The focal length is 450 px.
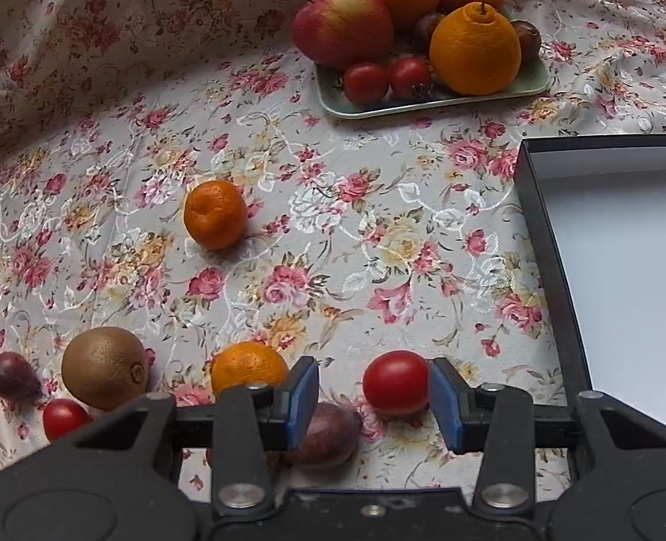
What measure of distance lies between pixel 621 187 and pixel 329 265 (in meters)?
0.205

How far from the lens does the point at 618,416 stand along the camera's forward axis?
2.88 inches

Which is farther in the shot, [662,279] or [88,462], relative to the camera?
[662,279]

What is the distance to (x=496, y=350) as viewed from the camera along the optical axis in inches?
9.16

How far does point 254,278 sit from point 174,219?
0.081m

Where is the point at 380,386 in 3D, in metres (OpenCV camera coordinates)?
(0.023, 0.056, 0.213)

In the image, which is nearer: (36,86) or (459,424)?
(459,424)

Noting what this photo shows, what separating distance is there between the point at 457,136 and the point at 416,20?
11.6cm

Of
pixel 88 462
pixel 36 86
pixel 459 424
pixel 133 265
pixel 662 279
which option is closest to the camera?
pixel 88 462

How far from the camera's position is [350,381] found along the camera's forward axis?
239mm

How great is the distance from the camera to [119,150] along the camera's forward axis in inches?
13.49

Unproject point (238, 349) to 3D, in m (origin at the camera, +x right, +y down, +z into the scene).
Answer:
(-0.048, 0.040, 0.222)

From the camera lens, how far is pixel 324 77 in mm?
329

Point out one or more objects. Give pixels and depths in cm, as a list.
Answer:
- red tomato [396,383]: 21.1 cm
- small orange [247,366]: 21.6 cm
- dark plum [330,433]: 20.7 cm
- mandarin [215,213]: 26.2 cm
- kiwi [104,366]: 22.0 cm
- green plate [424,103]: 31.1 cm

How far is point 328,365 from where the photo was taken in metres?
0.244

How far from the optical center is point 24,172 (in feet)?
1.177

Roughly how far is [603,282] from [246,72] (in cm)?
32.3

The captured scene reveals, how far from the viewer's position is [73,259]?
30.2 cm
